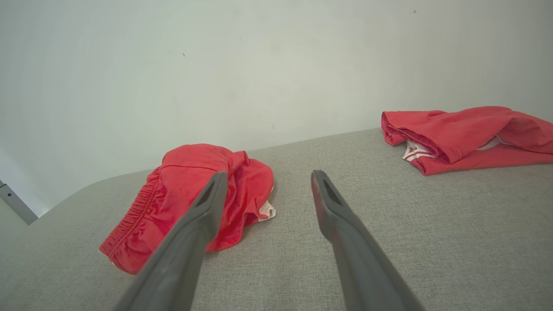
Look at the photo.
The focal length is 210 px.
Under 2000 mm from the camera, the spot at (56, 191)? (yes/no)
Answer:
yes
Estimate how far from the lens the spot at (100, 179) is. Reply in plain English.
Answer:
Seen from the camera, the spot at (100, 179) lies at a depth of 80.1 cm.
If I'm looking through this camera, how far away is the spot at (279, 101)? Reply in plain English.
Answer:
The distance between the lens and the spot at (279, 101) is 58.5 cm.
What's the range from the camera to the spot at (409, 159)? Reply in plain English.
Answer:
The spot at (409, 159) has a depth from the camera of 28.8 cm.
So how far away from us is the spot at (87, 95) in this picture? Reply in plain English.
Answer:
The distance between the lens and the spot at (87, 95) is 64.8 cm.
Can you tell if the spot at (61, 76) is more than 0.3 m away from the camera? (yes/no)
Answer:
yes
